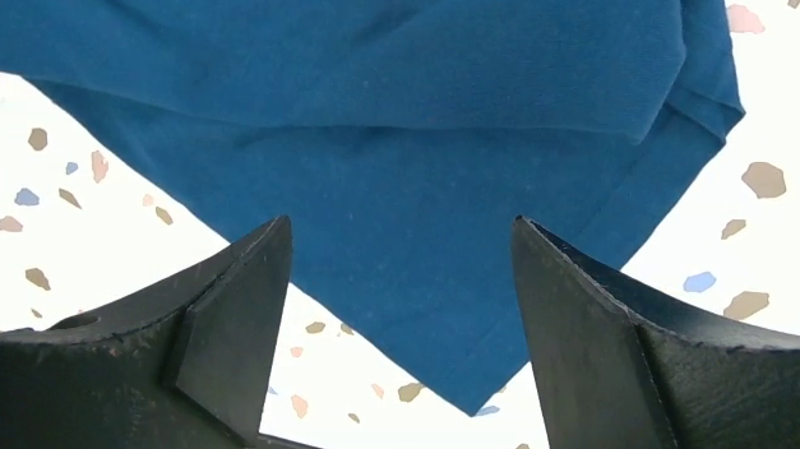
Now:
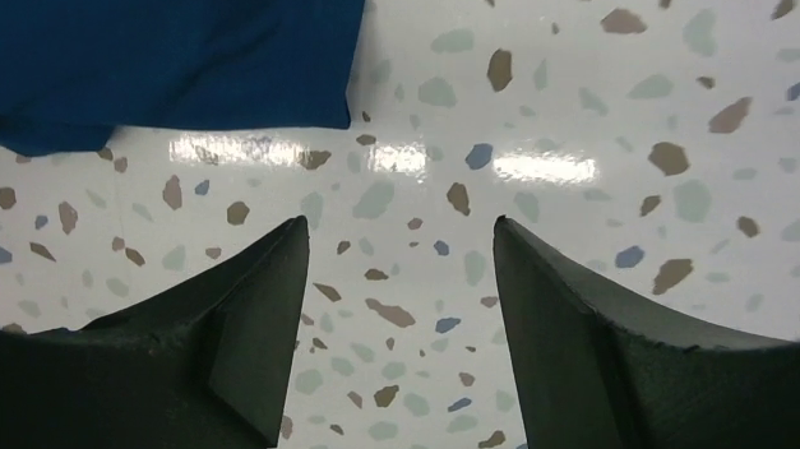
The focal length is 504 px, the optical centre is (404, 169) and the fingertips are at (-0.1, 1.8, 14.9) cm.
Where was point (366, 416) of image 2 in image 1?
[387, 408]
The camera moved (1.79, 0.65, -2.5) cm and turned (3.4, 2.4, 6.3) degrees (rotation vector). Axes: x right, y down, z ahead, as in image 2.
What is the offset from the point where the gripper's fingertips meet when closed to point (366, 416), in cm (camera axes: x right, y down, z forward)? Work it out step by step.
Same point in image 1: (387, 408)
Lens distortion: small
With the camera's turn undone = (387, 408) rotated by (-3.4, -2.4, -6.3) degrees = (394, 448)
Disparity in y = 448 − 416 = 32 px
Pixels from centre = 448 − 169 = 279 px
Depth = (focal length × move down − pixels from centre × move ahead) ÷ disparity = (504 × 0.65 − 279 × (-2.5)) ÷ 32 = (327.6 − (-697.5)) ÷ 32 = 1025.1 ÷ 32 = 32.0 cm
Right of the camera = (x − centre x) × depth ÷ focal length = (366 − 404) × 32.0 ÷ 504 = -2.4 cm
Down from the camera = (y − centre y) × depth ÷ focal length = (416 − 169) × 32.0 ÷ 504 = 15.7 cm
Offset = (right, down, depth) − fingertips = (-2.4, 15.7, 32.0) − (-0.1, 1.8, 14.9) = (-2.3, 13.9, 17.1) cm
Between the fingers? no
